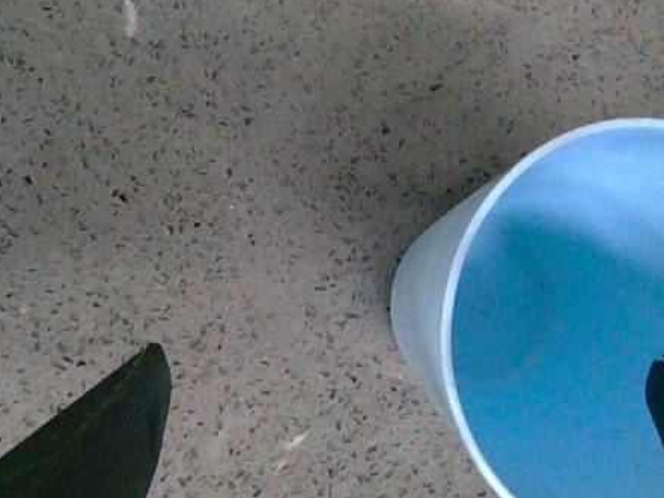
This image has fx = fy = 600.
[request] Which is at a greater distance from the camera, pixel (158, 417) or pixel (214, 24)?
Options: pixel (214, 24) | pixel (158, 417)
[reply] pixel (214, 24)
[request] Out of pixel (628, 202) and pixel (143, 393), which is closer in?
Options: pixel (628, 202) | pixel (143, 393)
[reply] pixel (143, 393)
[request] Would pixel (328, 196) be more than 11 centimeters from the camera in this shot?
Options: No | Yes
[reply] Yes
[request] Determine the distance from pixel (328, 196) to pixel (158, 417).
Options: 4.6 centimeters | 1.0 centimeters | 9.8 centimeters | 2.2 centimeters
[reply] 9.8 centimeters
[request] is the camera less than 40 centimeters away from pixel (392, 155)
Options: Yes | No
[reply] Yes
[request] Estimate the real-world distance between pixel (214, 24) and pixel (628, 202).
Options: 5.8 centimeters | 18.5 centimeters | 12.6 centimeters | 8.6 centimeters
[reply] 12.6 centimeters
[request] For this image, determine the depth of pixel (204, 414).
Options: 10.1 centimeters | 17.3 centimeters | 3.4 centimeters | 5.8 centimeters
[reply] 17.3 centimeters
